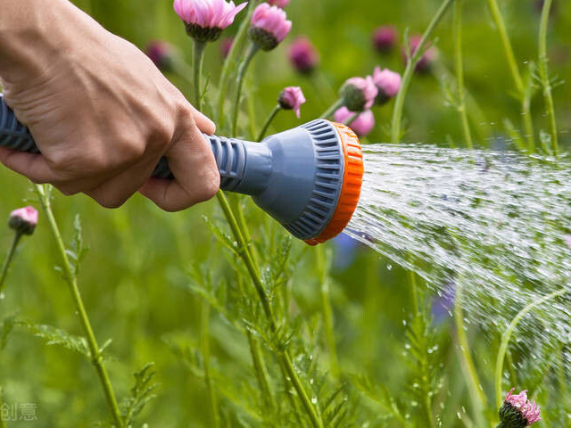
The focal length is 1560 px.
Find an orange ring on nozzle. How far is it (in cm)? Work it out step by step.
Position in the image: (347, 185)
Opposite edges: (334, 237), (353, 131)
Apparent span = sqrt((353 - 334)^2 + (237 - 131)^2) = 108 px
Real span: about 5.1 cm
Depth = focal length * real span / apparent span = 1560 * 5.1 / 108 = 73.7 cm
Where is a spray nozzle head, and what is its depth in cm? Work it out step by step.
Position in the image: (305, 178)
Opposite edges: (223, 182), (359, 184)
Apparent span = sqrt((359 - 223)^2 + (184 - 182)^2) = 136 px
Real span: about 6.5 cm
Depth = focal length * real span / apparent span = 1560 * 6.5 / 136 = 74.6 cm
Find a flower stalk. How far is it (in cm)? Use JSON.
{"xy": [543, 39], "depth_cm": 83.3}
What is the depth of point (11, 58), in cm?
65.9
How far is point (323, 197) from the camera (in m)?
0.733
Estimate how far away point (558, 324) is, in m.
0.801
